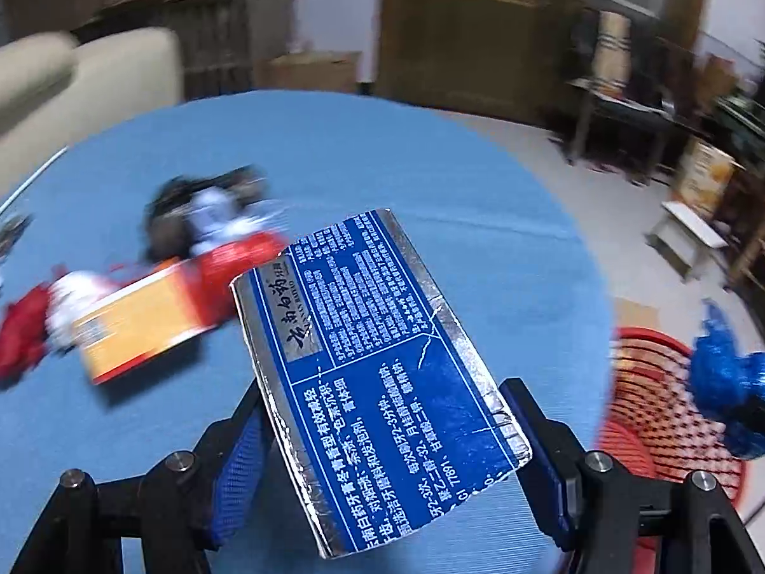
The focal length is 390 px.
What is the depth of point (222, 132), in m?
0.529
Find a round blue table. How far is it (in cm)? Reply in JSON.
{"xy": [449, 178], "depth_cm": 44.5}
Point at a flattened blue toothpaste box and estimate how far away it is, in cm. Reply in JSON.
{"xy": [379, 369], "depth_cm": 9.7}
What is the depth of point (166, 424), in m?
0.205
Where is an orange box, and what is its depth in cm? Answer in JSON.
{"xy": [144, 331], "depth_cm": 20.2}
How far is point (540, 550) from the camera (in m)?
0.163
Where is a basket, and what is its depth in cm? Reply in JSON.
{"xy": [659, 407], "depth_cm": 36.0}
